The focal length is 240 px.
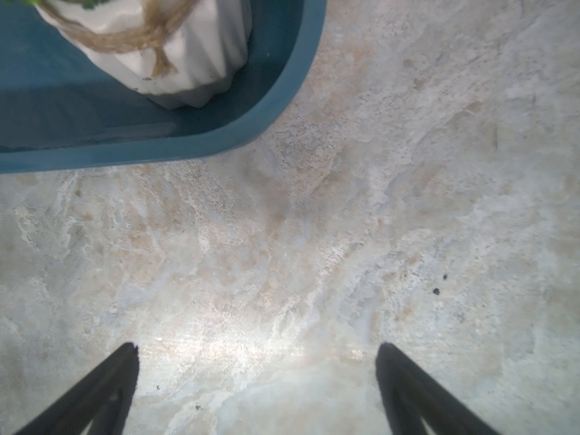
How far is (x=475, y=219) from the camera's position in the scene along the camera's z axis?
0.164 metres

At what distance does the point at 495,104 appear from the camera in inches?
6.25

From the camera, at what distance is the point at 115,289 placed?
16.4 centimetres

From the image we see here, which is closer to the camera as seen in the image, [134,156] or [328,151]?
[134,156]

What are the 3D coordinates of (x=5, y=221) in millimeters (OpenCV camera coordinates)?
(-208, 3, 156)

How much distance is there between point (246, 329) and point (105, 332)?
0.346 ft

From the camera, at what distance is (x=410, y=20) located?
0.505 ft

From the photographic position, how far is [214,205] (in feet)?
0.530

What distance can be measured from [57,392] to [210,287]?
0.146m

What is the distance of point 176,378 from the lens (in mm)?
175

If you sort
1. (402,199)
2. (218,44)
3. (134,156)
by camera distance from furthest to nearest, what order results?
(402,199), (218,44), (134,156)

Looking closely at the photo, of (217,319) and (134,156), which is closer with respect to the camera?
(134,156)

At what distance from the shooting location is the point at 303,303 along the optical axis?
0.556 feet

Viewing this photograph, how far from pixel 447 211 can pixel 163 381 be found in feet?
0.743

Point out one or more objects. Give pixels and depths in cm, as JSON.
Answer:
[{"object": "twine bow", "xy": [161, 61], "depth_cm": 9.7}]

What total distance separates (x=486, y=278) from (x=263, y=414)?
0.174m

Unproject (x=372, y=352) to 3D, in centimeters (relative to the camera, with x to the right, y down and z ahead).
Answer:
(5.5, 8.6, 17.4)

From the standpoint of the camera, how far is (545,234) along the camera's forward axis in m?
0.165
